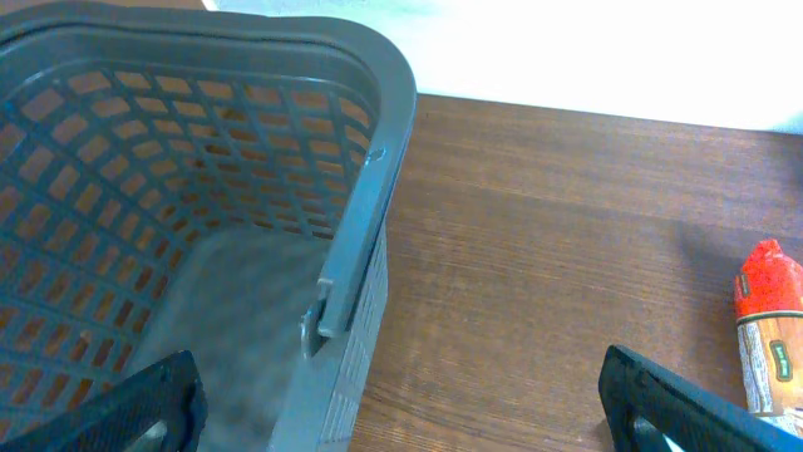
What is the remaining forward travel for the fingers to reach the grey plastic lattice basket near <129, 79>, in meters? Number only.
0.245
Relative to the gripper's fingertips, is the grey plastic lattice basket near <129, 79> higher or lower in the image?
higher
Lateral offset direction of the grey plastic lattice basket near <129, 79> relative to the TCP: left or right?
left
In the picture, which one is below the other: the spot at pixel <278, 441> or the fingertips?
the spot at pixel <278, 441>
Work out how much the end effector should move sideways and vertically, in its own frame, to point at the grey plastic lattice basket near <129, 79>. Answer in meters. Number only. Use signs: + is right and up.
(-0.203, 0.039)
